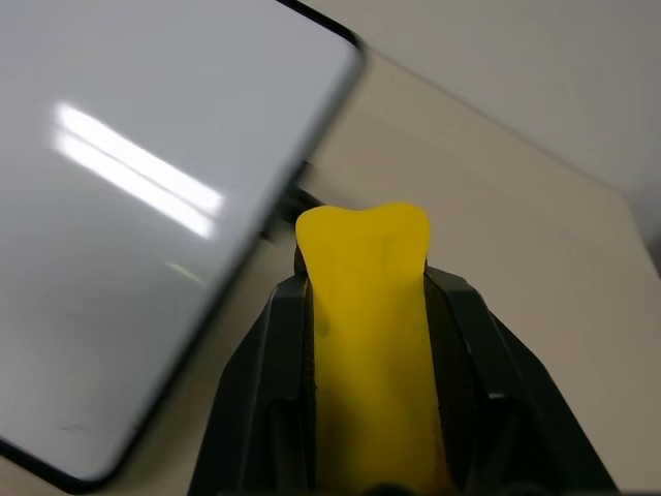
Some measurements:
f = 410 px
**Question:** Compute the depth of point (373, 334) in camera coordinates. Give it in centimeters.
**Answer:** 8.9 centimeters.

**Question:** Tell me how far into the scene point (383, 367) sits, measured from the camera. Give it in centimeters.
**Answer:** 8.5 centimeters.

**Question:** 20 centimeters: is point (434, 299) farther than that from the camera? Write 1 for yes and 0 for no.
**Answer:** 0

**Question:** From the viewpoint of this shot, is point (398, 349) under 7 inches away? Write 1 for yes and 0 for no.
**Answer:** 1

